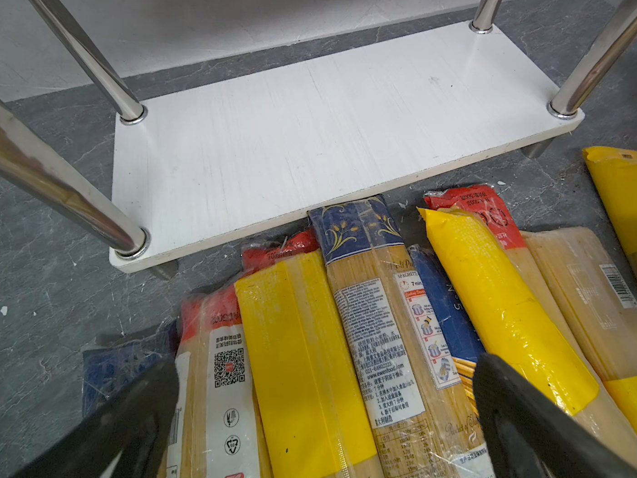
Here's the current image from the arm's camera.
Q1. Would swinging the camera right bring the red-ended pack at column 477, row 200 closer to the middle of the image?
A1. yes

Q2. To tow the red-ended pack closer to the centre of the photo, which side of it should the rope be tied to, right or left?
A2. left

